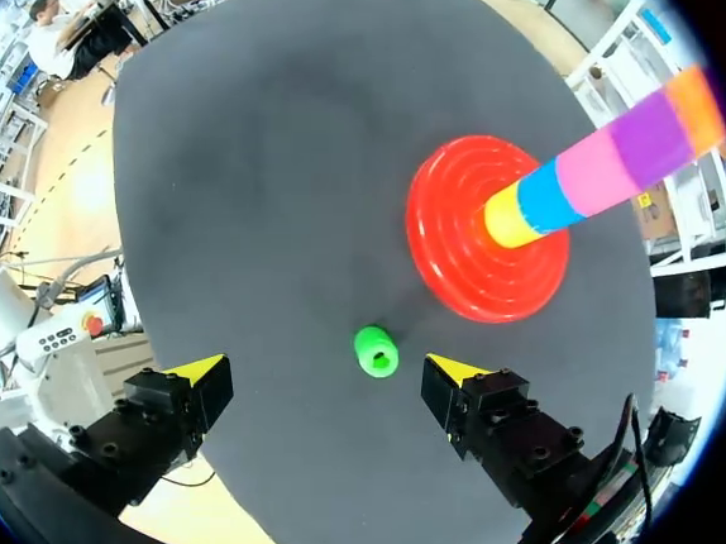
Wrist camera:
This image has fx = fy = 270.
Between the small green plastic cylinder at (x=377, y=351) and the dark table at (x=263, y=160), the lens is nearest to the small green plastic cylinder.
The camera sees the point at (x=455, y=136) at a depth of 23 centimetres.
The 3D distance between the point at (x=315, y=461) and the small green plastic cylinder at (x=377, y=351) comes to 14 centimetres.
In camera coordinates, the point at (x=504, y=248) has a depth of 20 centimetres.
